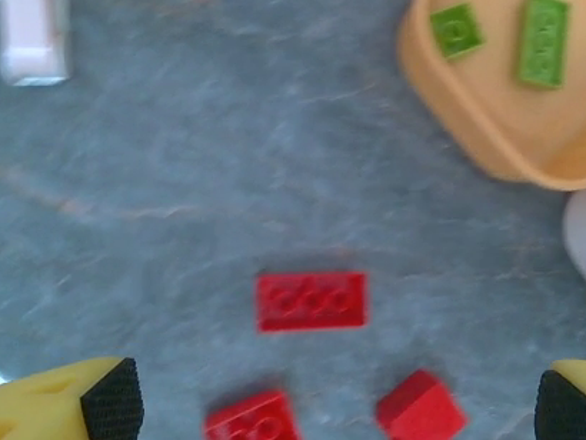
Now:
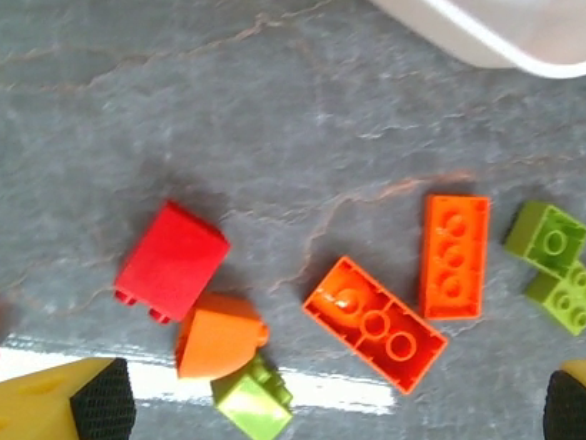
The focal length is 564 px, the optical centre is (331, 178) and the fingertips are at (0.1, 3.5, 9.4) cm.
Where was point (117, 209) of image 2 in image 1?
[389, 365]
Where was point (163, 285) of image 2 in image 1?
[419, 434]
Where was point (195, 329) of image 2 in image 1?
out of view
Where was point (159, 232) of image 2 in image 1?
[428, 397]
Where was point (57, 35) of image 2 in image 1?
[396, 242]
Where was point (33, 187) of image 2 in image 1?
[346, 333]
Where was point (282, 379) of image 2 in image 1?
out of view
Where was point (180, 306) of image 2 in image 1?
out of view
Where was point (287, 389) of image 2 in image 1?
out of view
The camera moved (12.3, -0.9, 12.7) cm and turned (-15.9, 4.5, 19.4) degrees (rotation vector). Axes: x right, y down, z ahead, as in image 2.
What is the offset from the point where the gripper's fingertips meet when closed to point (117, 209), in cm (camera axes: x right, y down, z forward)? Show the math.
Same point in image 1: (389, 365)
Lens distortion: small
Without the rotation = (389, 365) rotated by (15.9, -4.5, -19.4) degrees = (374, 183)
Shift in x = 374 - 117 = 257 px
Pixels from centre = 374 - 331 = 43 px
Depth = (focal length × move right - pixels from centre × move ahead) / shift = (564 × 12.3 - 43 × 12.7) / 257 = (6937.2 - 546.1) / 257 = 6391.1 / 257 = 24.9 cm
Right of the camera = (x - centre x) × depth / focal length = (117 - 331) × 24.9 / 564 = -9.4 cm
Down from the camera = (y - centre y) × depth / focal length = (209 - 178) × 24.9 / 564 = 1.4 cm
Offset = (right, down, depth) - fingertips = (-9.4, 1.4, 24.9) - (0.1, 3.5, 9.4) = (-9.5, -2.1, 15.5) cm
Between the fingers? no
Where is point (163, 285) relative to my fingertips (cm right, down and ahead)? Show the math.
Same point in image 1: (419, 434)
Lens distortion: small
Without the rotation = (419, 434) rotated by (15.9, -4.5, -19.4) degrees = (418, 231)
Shift in x = 418 - 163 = 255 px
Pixels from centre = 418 - 331 = 87 px
Depth = (focal length × move right - pixels from centre × move ahead) / shift = (564 × 12.3 - 87 × 12.7) / 255 = (6937.2 - 1104.9) / 255 = 5832.3 / 255 = 22.9 cm
Right of the camera = (x - centre x) × depth / focal length = (163 - 331) × 22.9 / 564 = -6.8 cm
Down from the camera = (y - centre y) × depth / focal length = (285 - 178) × 22.9 / 564 = 4.3 cm
Offset = (right, down, depth) - fingertips = (-6.8, 4.3, 22.9) - (0.1, 3.5, 9.4) = (-6.9, 0.8, 13.5) cm
Between the fingers? no
